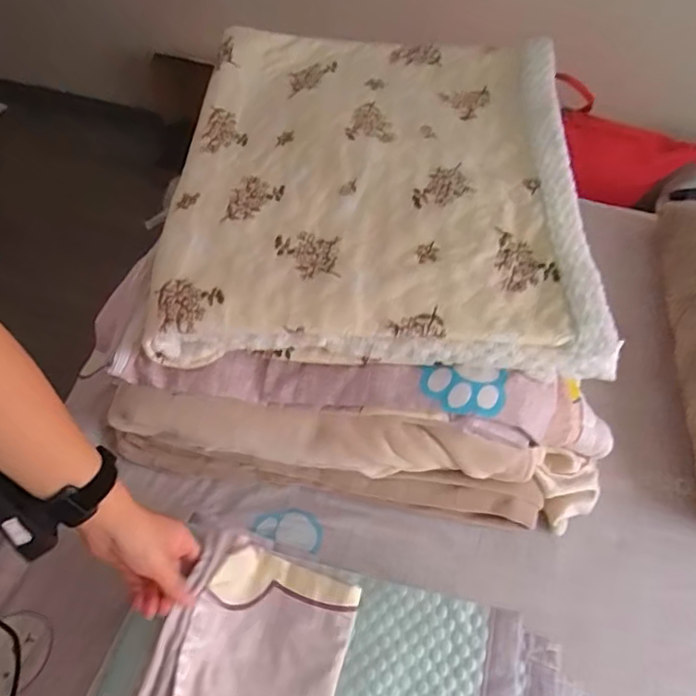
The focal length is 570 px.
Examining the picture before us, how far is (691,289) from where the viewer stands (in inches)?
36.18

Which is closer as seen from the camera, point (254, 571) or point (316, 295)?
point (316, 295)

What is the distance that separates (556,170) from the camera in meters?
0.65

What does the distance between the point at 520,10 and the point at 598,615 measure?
2.338ft

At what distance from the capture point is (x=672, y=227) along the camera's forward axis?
1049 millimetres

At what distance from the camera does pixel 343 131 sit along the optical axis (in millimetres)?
662

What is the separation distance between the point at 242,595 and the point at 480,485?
0.31 m

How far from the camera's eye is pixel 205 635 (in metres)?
0.53

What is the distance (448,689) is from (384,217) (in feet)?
1.56

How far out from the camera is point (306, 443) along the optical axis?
67.2 cm

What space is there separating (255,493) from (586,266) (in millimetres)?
467

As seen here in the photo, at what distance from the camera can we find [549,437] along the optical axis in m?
0.68

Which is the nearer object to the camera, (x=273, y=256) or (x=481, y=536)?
(x=273, y=256)

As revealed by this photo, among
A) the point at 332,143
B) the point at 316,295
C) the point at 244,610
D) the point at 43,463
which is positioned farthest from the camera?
the point at 332,143

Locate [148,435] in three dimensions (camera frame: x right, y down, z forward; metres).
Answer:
(-0.254, 0.111, 0.710)

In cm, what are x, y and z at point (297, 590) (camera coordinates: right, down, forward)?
(-5.3, 25.1, 58.6)

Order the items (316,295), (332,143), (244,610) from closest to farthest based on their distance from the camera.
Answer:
(316,295), (244,610), (332,143)

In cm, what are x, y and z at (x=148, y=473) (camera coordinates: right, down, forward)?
(-25.8, 16.2, 72.1)

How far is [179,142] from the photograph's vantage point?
1.93 meters

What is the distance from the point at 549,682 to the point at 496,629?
7.1 cm

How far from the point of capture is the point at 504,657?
1.880 feet

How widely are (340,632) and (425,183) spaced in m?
0.47

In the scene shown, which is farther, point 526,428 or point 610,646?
point 610,646
